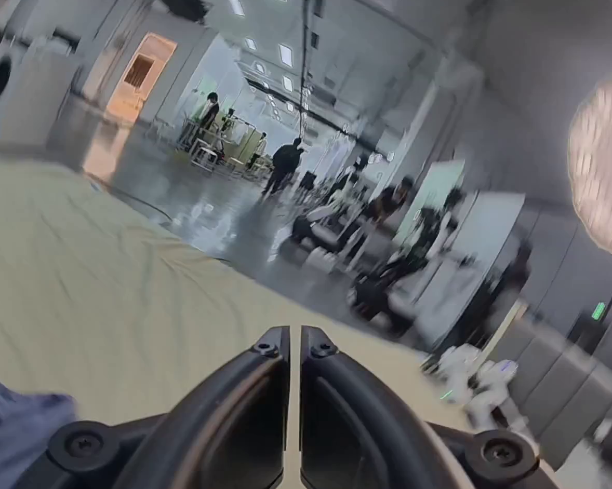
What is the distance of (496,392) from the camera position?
0.901 m

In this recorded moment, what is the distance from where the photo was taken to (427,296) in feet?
11.118

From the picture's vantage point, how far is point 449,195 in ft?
8.805

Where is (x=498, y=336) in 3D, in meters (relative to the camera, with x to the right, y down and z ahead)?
(0.879, 0.448, 1.143)

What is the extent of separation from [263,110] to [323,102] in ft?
5.024

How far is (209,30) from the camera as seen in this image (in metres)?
5.321

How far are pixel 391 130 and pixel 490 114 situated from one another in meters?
2.612

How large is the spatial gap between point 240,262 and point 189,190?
1716 mm

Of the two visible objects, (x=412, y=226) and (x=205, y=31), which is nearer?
(x=412, y=226)

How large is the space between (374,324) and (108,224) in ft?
8.051

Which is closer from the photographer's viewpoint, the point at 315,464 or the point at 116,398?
the point at 315,464

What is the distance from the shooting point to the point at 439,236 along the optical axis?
2550mm

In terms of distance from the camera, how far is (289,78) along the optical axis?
6.561m

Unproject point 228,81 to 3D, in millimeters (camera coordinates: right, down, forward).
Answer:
(-1943, -4049, 6412)

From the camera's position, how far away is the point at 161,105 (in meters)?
5.661

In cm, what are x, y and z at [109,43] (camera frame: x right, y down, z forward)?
(-453.2, -443.3, 460.0)

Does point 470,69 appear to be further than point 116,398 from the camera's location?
Yes

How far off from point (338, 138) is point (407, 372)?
22.028 ft

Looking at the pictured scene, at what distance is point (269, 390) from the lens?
8.4 centimetres

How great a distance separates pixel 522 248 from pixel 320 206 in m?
3.187

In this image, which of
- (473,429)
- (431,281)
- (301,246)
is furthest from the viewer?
(301,246)

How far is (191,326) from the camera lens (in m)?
0.569

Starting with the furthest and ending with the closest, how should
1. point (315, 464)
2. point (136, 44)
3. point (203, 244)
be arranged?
point (136, 44), point (203, 244), point (315, 464)
